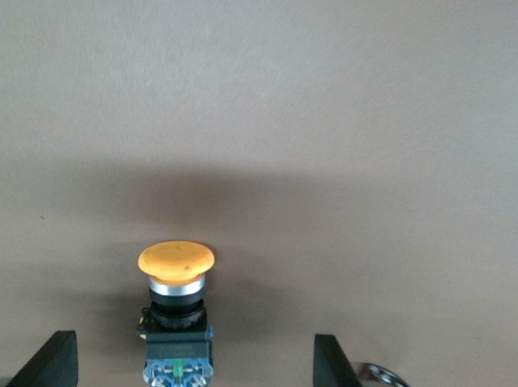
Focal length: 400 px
**gripper has to go left to reach the orange-yellow button?
Options: Yes | No**
Yes

**In the gripper's frame of reference, is the orange-yellow button up or down from the jaws' axis, and how much?
Options: up 22mm | down 22mm**
up 22mm

**Along the tool's pointing axis, how far past the tip is the orange-yellow button?
Options: 41mm | 111mm | 68mm**
41mm

